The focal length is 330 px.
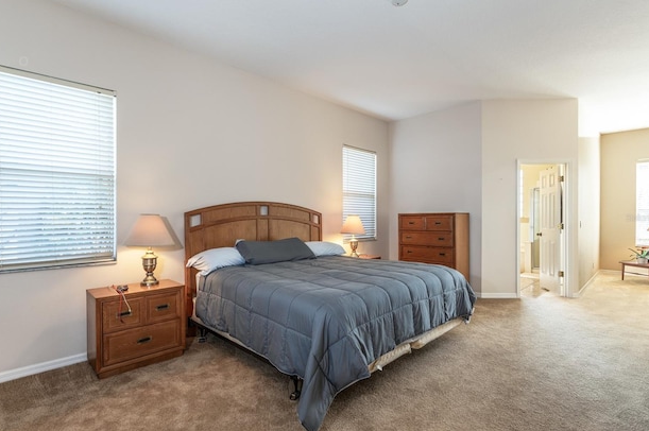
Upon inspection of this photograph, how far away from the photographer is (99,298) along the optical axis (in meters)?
2.40

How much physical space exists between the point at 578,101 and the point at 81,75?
607cm

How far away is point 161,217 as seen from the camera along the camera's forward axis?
325cm

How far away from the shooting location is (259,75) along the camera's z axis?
160 inches

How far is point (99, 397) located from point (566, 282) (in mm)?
5764

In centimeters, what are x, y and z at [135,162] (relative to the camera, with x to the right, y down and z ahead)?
(-175, -48, 307)

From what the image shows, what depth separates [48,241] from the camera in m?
2.63

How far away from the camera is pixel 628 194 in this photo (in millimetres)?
6460

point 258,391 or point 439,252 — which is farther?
point 439,252

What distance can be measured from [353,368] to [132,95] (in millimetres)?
3014

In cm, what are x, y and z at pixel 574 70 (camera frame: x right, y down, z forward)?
(287, -167, 385)

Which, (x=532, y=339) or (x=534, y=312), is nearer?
(x=532, y=339)

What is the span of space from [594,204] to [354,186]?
4.61m

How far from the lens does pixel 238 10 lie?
274cm

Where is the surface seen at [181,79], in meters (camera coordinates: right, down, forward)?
(-1.47, -1.40, 3.41)

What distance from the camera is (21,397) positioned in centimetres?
219

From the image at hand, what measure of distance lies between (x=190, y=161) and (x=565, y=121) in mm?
5092

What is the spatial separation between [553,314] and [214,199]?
426 centimetres

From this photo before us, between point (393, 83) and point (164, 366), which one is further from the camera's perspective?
point (393, 83)

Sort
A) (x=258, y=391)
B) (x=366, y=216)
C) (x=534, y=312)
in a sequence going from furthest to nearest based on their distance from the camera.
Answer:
1. (x=366, y=216)
2. (x=534, y=312)
3. (x=258, y=391)

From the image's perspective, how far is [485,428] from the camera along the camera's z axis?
6.15ft

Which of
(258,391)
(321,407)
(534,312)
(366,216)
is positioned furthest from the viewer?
(366,216)

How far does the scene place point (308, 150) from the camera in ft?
15.3
